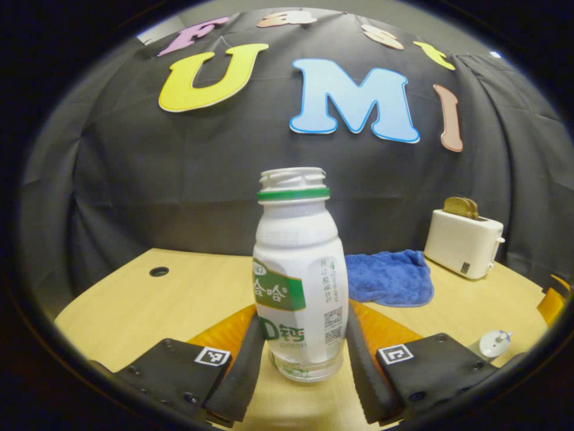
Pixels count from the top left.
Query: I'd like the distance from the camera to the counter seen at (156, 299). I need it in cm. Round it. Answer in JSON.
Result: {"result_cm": 29}
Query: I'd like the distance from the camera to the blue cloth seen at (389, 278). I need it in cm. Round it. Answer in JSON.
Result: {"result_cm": 35}
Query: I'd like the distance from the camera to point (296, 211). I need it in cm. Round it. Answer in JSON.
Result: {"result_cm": 9}
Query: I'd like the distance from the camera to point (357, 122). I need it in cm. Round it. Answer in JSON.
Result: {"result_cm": 42}
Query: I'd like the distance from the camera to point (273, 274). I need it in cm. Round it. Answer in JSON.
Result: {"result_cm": 9}
